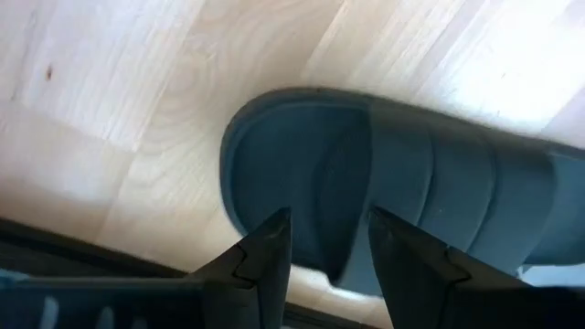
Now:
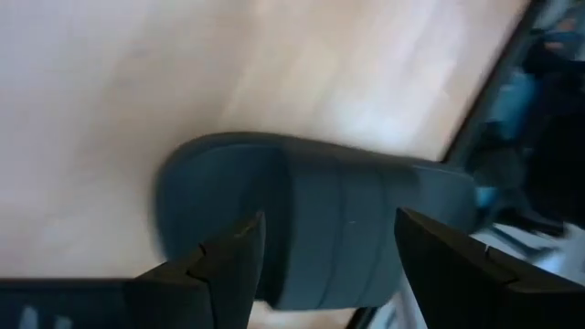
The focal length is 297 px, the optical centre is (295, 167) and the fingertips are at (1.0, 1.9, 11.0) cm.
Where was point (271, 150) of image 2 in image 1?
[356, 113]
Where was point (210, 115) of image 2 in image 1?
[293, 64]
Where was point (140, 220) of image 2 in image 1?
[213, 173]
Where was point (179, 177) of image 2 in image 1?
[251, 132]
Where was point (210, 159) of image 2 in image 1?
[285, 115]
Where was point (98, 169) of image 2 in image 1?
[176, 114]
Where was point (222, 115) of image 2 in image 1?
[306, 65]
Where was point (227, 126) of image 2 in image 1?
[310, 79]
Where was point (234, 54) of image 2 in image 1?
out of view
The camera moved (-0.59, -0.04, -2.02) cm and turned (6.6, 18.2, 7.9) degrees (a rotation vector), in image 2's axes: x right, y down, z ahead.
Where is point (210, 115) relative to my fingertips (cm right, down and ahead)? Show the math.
Match in image 1: (293, 64)
Lens distortion: small
Corrected for the turn = (293, 64) rotated by (-6.6, -18.2, -7.9) degrees = (184, 104)
Parallax in x = 184 - 210 = -26 px
Pixels from centre = 184 - 295 = -111 px
Depth = (focal length · move right - pixels from centre · move ahead) / parallax = (297 · (-0.59) - (-111) · (-2.02)) / (-26) = (-175.23 - 224.22) / (-26) = -399.45 / (-26) = 15.4 cm
Right of the camera = (x - centre x) · depth / focal length = (210 - 295) · 15.4 / 297 = -4.4 cm
Down from the camera = (y - centre y) · depth / focal length = (115 - 167) · 15.4 / 297 = -2.7 cm
Offset = (right, down, depth) - fingertips = (-4.4, -2.7, 15.4) - (1.0, 1.9, 11.0) = (-5.4, -4.6, 4.4) cm
Between the fingers? no
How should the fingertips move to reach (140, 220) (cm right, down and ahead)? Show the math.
Match in image 1: (213, 173)
Lens distortion: small
Corrected for the turn = (213, 173) rotated by (-6.6, -18.2, -7.9) degrees = (100, 232)
Parallax in x = 100 - 140 = -40 px
Pixels from centre = 100 - 295 = -195 px
Depth = (focal length · move right - pixels from centre · move ahead) / parallax = (297 · (-0.59) - (-195) · (-2.02)) / (-40) = (-175.23 - 393.9) / (-40) = -569.13 / (-40) = 14.2 cm
Right of the camera = (x - centre x) · depth / focal length = (140 - 295) · 14.2 / 297 = -7.4 cm
Down from the camera = (y - centre y) · depth / focal length = (220 - 167) · 14.2 / 297 = 2.5 cm
Offset = (right, down, depth) - fingertips = (-7.4, 2.5, 14.2) - (1.0, 1.9, 11.0) = (-8.4, 0.6, 3.2) cm
Between the fingers? no
